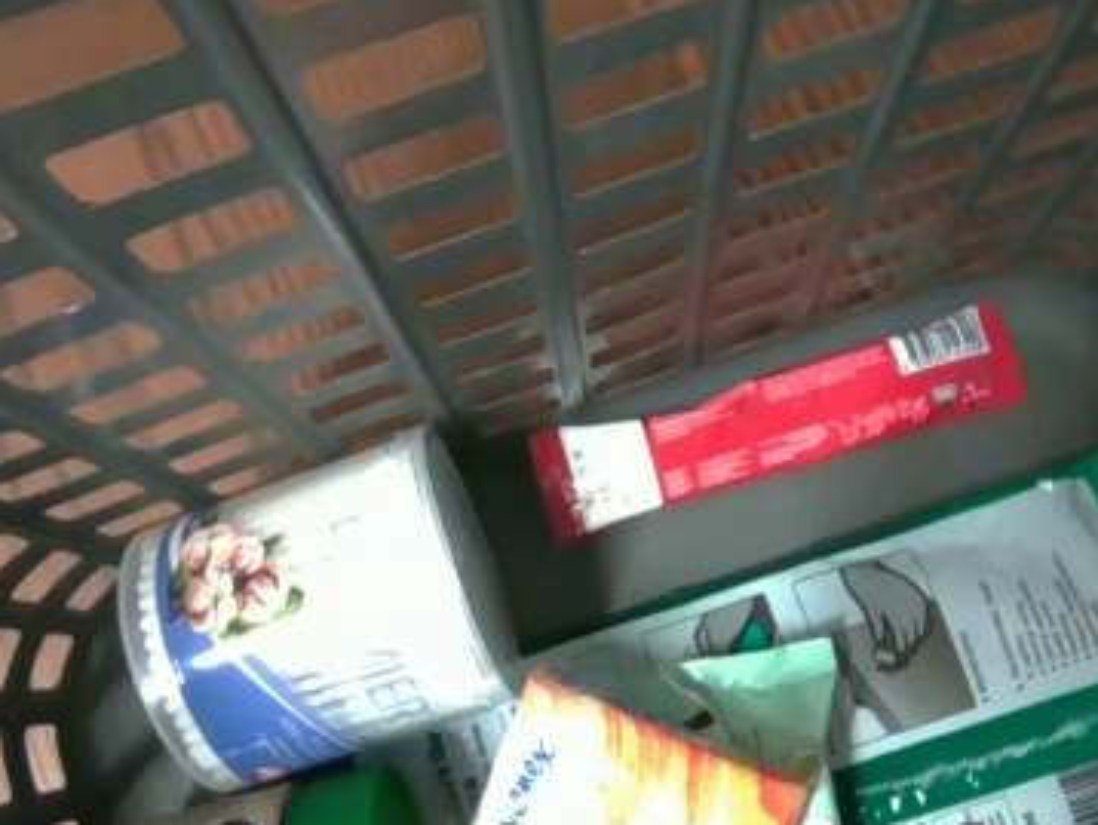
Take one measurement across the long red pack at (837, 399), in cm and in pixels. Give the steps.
True span ~ 15.7 cm
Opposite edges: (541, 490), (1013, 346)
Apparent span = sqrt((1013 - 541)**2 + (490 - 346)**2) = 493 px
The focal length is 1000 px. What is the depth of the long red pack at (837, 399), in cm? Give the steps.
Depth = focal length * true span / apparent span = 1000 * 15.7 / 493 = 31.8 cm
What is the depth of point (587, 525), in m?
0.307
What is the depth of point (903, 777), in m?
0.291
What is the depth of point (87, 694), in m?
0.301
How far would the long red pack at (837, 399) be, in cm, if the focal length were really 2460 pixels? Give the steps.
Depth = focal length * true span / apparent span = 2460 * 15.7 / 493 = 78.3 cm
